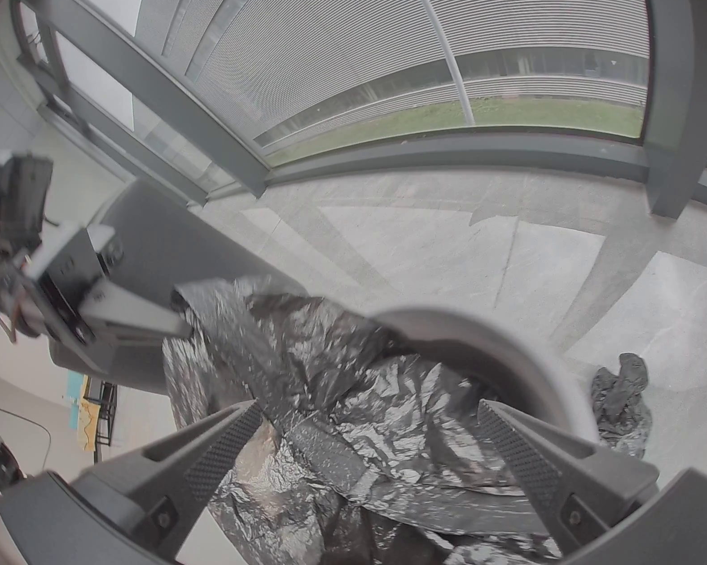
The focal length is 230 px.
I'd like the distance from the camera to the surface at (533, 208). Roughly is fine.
14in

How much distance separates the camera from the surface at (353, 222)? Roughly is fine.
24in

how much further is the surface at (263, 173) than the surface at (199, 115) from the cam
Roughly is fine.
12in

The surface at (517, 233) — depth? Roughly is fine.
14in

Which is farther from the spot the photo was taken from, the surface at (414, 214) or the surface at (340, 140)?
the surface at (340, 140)

